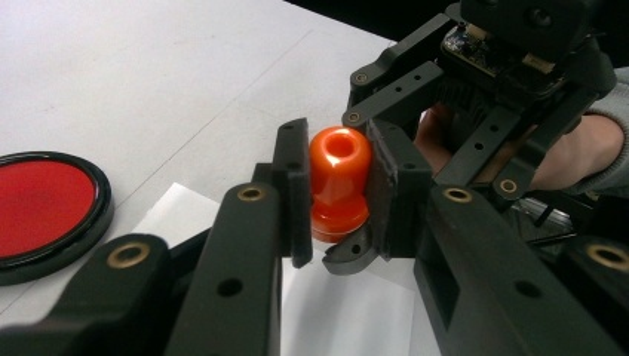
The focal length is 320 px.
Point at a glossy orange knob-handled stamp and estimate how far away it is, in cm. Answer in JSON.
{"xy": [338, 144], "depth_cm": 10.1}
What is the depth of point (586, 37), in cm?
12.1
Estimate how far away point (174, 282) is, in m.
0.066
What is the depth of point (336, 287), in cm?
16.7
